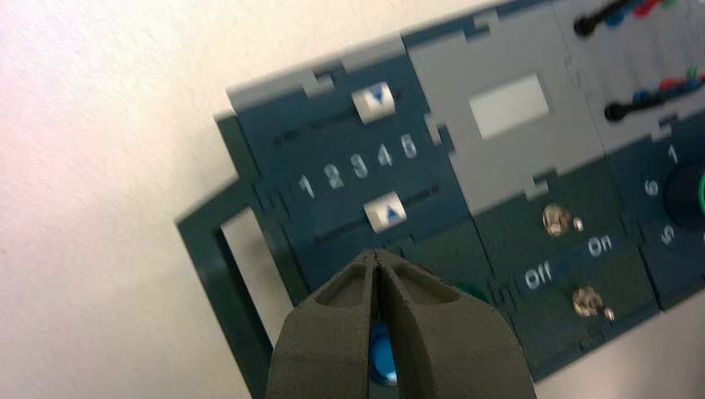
Compute the depth of the point at (658, 18) in camera coordinates. Answer in mm. No need to be exact. Write numbers in words. two hundred twenty-nine millimetres
Less than 400 millimetres between the lens and the point at (630, 194)? yes
What's the z-distance of the point at (52, 355) from the camera? Answer in mm. No need to be exact. Write numbers in words. two hundred forty millimetres
Tell me the distance from the viewpoint to the point at (116, 168). Answer in mm. No need to be exact. Write numbers in words. two hundred forty-eight millimetres
